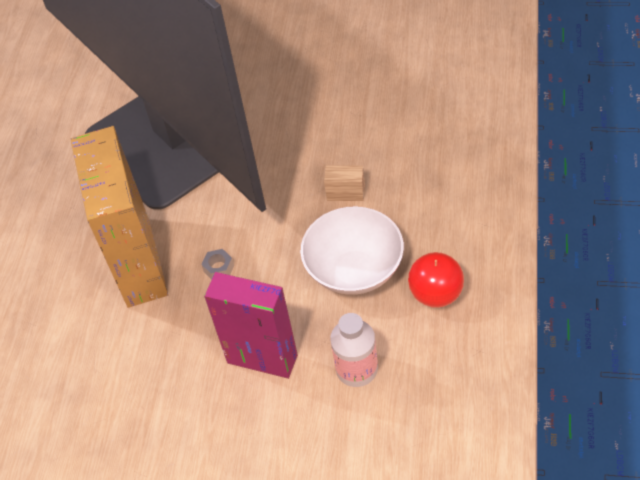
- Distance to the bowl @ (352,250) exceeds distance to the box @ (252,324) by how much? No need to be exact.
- About 0.2 m.
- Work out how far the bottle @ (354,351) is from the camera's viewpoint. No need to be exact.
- I'd estimate 1.3 m.
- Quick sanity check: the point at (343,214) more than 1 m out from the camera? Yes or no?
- Yes.
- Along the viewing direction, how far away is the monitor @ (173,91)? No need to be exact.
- Estimated at 1.4 m.
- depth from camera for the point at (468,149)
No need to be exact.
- Roughly 1.6 m.
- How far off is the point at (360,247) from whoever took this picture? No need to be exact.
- That's 1.5 m.
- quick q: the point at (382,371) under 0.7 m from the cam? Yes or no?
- No.
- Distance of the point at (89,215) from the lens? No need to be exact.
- Approximately 1.3 m.
